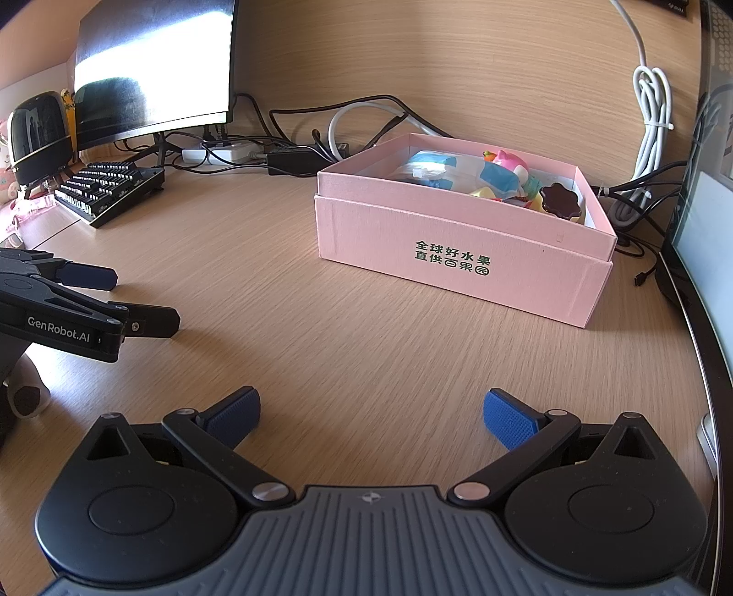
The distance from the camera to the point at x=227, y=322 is 19.1 centimeters.
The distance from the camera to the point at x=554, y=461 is 6.9 centimeters.
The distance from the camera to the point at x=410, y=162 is 25.6 centimeters.
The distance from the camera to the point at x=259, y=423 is 13.8 centimeters.
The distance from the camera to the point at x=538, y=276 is 18.6 centimeters.
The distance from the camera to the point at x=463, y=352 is 17.3 centimeters.
